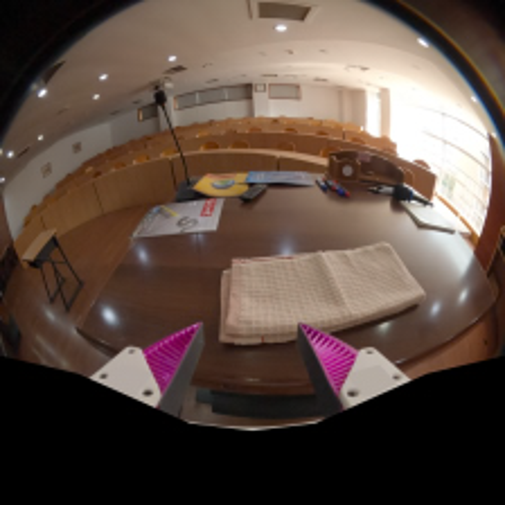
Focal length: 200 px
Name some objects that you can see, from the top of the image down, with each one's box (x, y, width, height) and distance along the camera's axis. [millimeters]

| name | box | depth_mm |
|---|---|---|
| black microphone | [153, 86, 50, 115] | 692 |
| blue booklet | [246, 171, 67, 14] | 820 |
| yellow book | [192, 174, 56, 22] | 779 |
| pen | [322, 176, 12, 13] | 729 |
| black remote control | [239, 185, 29, 18] | 670 |
| black microphone | [392, 185, 41, 20] | 625 |
| white magazine | [133, 198, 90, 41] | 577 |
| beige folded towel | [219, 243, 207, 102] | 305 |

